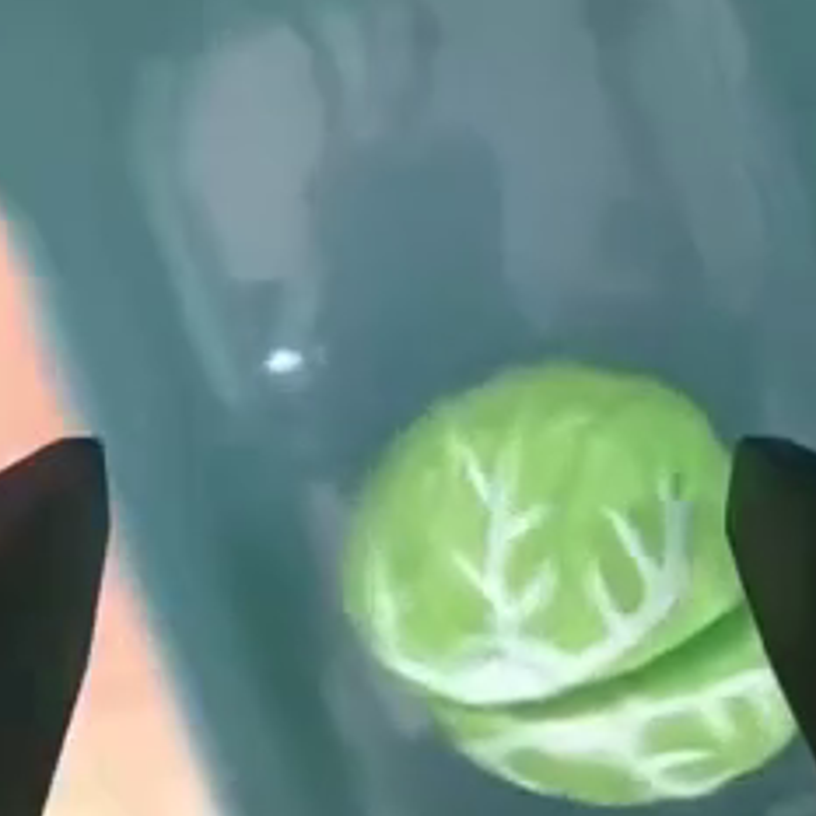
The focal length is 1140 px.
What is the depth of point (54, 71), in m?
0.138
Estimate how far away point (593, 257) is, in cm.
15.2
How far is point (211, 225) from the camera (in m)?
0.155
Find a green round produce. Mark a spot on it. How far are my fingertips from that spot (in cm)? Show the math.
Where the fingertips would meet: pixel (429, 501), depth: about 11.0 cm
Green round produce: pixel (537, 541), depth: about 12.4 cm
Forward = object depth - fingertip depth = 12.4 - 11.0 = 1.4 cm
Right of the fingertips: about 1.3 cm
Down from the fingertips: about 0.7 cm
Straight-line distance = sqrt(forward^2 + right^2 + down^2) = sqrt(1.4^2 + 1.3^2 + 0.7^2) = 2.0 cm
